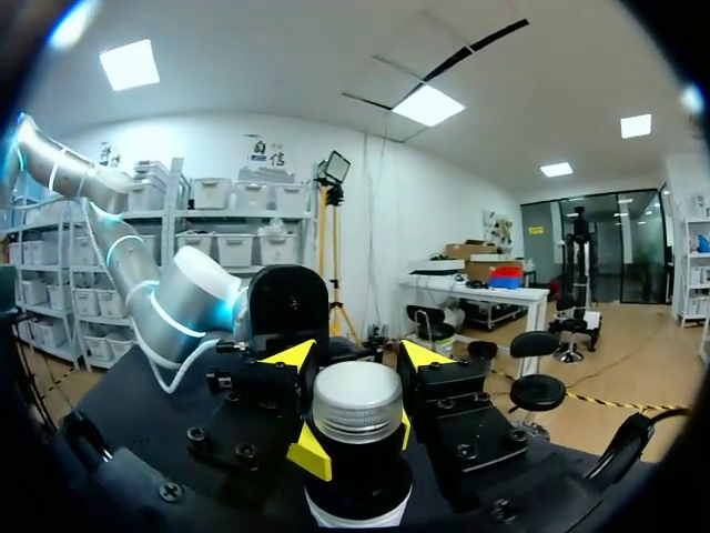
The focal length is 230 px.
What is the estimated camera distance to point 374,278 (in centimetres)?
261.1

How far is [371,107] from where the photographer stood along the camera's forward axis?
2.069 meters

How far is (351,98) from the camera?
191.1cm

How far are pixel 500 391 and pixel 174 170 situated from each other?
2.905 metres

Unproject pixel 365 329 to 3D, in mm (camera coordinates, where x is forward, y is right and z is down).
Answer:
(2573, 46, 695)

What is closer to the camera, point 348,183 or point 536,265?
point 348,183

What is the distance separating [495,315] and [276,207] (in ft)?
9.247

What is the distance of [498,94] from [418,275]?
6.905 feet

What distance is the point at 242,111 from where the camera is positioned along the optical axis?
1.884m

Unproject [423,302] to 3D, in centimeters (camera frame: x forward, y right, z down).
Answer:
(235.7, 64.1, 36.5)

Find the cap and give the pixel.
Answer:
[358,403]

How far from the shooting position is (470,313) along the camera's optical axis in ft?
9.461

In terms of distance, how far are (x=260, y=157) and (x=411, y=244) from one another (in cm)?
201.8

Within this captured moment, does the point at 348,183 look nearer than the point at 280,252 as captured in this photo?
No

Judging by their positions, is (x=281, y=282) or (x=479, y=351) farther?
(x=479, y=351)

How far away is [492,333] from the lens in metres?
2.481

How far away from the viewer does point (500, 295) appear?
1.491 m

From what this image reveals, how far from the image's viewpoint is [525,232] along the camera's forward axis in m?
4.288
